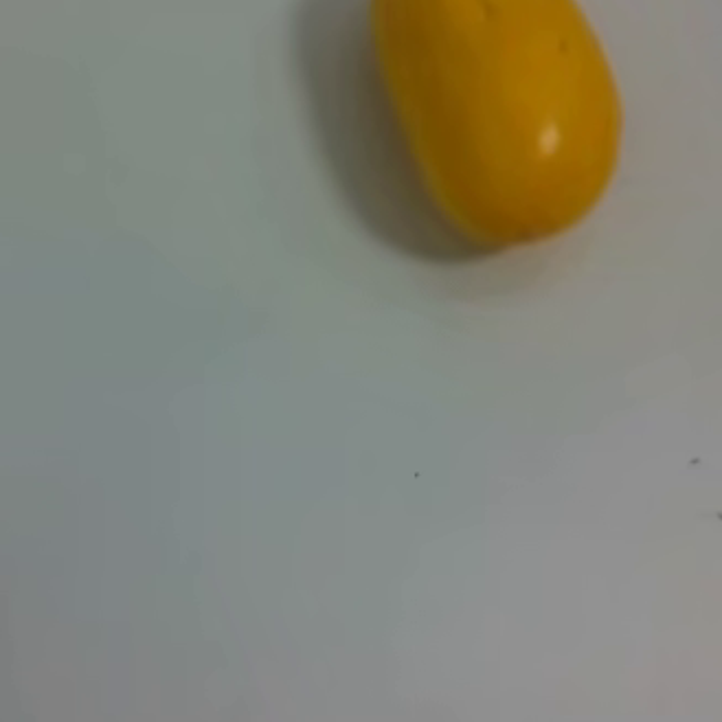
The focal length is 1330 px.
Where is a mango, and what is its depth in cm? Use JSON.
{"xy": [494, 66], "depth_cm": 35.9}
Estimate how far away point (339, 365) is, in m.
0.376
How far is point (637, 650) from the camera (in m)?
0.340
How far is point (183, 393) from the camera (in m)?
0.370
